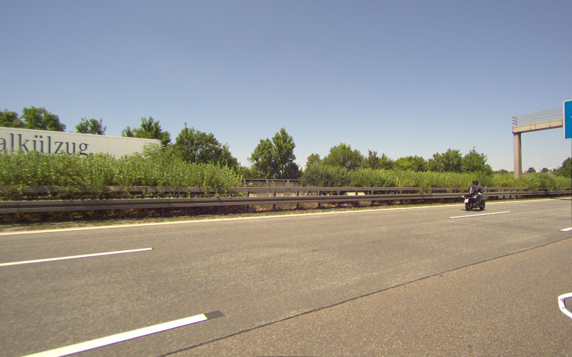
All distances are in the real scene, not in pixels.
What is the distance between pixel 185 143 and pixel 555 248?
2105 cm

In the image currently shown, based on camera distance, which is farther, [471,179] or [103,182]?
[471,179]

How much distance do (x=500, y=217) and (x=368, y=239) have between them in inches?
322

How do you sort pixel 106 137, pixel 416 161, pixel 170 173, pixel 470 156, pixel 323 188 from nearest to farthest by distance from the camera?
1. pixel 170 173
2. pixel 323 188
3. pixel 106 137
4. pixel 416 161
5. pixel 470 156

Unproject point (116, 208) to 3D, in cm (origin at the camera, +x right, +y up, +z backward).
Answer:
(-589, -92, -1009)

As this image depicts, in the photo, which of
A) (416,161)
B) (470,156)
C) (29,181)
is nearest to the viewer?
(29,181)

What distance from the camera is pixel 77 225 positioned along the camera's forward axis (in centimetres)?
834

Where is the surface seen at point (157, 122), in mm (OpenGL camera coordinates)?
(-14080, 6004, -31535)

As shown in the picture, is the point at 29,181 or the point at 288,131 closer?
the point at 29,181

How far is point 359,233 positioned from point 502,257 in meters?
3.11

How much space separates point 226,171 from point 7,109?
25.4 m

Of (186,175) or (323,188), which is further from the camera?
(323,188)

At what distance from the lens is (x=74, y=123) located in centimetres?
2735

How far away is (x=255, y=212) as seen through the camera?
11983 mm

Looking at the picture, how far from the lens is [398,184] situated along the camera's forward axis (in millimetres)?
18250

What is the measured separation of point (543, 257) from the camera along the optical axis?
5.85 metres

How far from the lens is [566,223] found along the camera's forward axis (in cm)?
1045

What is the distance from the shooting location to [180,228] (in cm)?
805

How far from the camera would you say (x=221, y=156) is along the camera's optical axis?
33899 millimetres

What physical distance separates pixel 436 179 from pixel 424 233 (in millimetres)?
14526

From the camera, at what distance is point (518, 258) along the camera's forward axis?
5.63 meters

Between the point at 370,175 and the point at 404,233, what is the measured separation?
33.4ft

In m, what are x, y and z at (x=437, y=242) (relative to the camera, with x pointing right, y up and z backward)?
(3.53, -1.42, -6.95)
